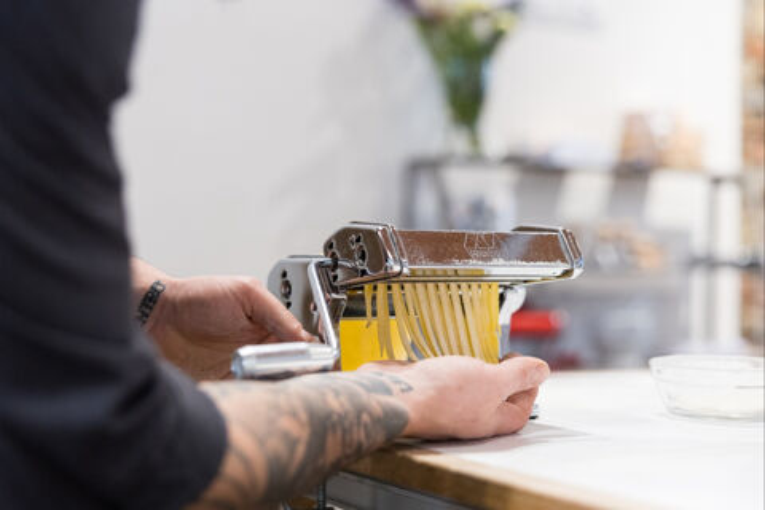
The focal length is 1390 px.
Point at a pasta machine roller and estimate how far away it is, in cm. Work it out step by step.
Pixel: (397, 263)
Opposite edges: (238, 349), (572, 235)
Apparent span = √((572 − 238)² + (349 − 235)²) = 353 px
Physical span ≈ 29.0 cm
Depth = focal length × physical span / apparent span = 1390 × 29.0 / 353 = 114.2 cm
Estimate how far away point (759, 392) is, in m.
1.20
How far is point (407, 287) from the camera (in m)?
1.14
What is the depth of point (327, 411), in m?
0.94
